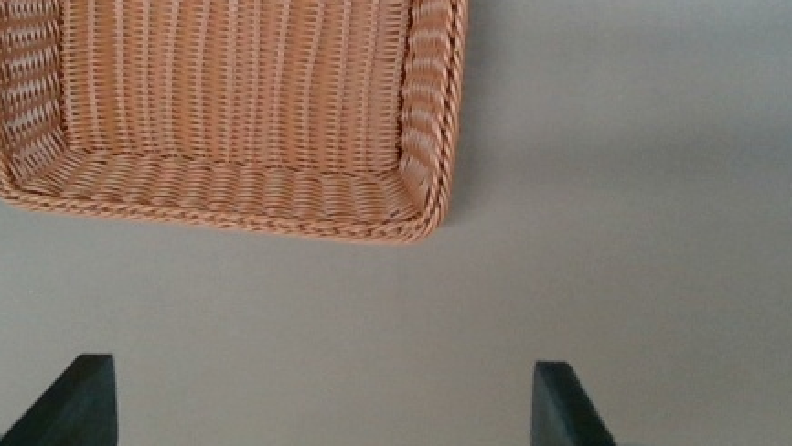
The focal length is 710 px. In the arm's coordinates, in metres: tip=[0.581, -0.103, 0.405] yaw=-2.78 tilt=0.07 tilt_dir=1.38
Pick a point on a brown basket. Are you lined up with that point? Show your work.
Brown basket: pixel (220, 52)
Going straight down, the gripper lands at: (375, 136)
Gap right in the picture ≈ -0.120 m
Gap up in the picture ≈ 0.069 m
Picture right, in the arm's axes = (cos(yaw), sin(yaw)) = (cos(-2.78), sin(-2.78)) = (-0.935, -0.354)
Picture up, in the arm's axes = (-sin(yaw), cos(yaw)) = (0.354, -0.935)
Move = gap right * picture right + gap up * picture up = -0.120 * (-0.935, -0.354) + 0.069 * (0.354, -0.935) = (0.137, -0.022) m
Target = tip + move = (0.581, -0.103) + (0.137, -0.022) = (0.718, -0.125) m
Distance to move = sqrt(0.137^2 + (-0.022)^2) = 0.139 m
Lined up (within 0.02 m)? 0.139 >= 0.02, so no
